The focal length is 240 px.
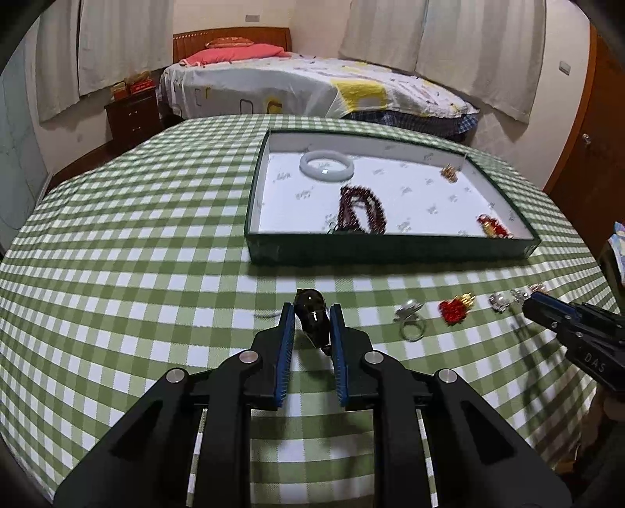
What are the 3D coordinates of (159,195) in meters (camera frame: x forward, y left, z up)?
(0.242, 0.184, 0.068)

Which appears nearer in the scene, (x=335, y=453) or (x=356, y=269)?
(x=335, y=453)

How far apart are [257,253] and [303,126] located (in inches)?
15.60

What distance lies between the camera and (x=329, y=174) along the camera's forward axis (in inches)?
10.63

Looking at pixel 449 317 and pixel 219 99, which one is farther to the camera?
pixel 219 99

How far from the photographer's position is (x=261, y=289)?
17.3cm

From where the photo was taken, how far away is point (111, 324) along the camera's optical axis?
0.437 ft

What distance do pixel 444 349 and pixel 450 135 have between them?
4.935 ft

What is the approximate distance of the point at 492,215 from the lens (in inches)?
10.74

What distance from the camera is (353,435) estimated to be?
0.109m

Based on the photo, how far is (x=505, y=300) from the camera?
6.92 inches

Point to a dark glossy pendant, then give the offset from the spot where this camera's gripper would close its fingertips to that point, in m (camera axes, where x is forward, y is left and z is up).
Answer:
(311, 313), offset (-0.010, 0.001, 0.004)

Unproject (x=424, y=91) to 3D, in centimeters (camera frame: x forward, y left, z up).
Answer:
(95.7, -58.8, 84.6)

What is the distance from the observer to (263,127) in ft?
1.451

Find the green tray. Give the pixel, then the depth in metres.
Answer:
(391,248), 0.182 metres

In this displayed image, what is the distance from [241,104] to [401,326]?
941 millimetres

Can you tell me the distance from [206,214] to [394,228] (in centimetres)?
18.9

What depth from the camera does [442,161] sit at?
34.3 centimetres
